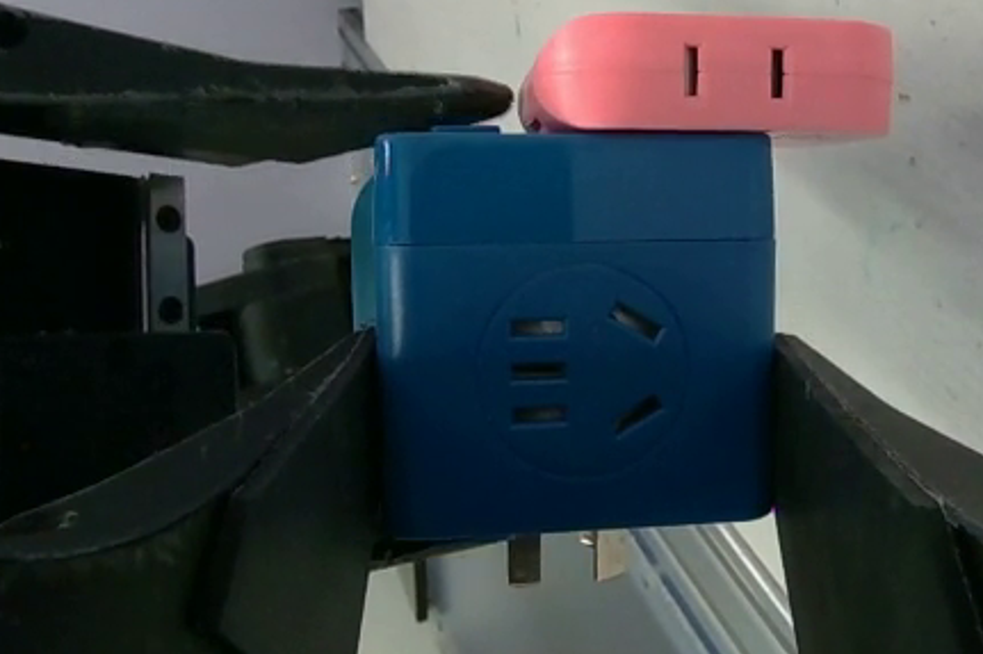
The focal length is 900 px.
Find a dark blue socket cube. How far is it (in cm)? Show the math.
Pixel: (573, 297)
Opposite edges: (564, 135), (564, 529)
Apparent size = 529 - 135 = 394 px
True size ≈ 5.7 cm
Distance from the camera = focal length × true size / apparent size = 900 × 5.7 / 394 = 13.0 cm
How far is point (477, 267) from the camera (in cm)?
12.5
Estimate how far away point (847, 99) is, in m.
0.129
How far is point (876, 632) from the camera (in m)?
0.091
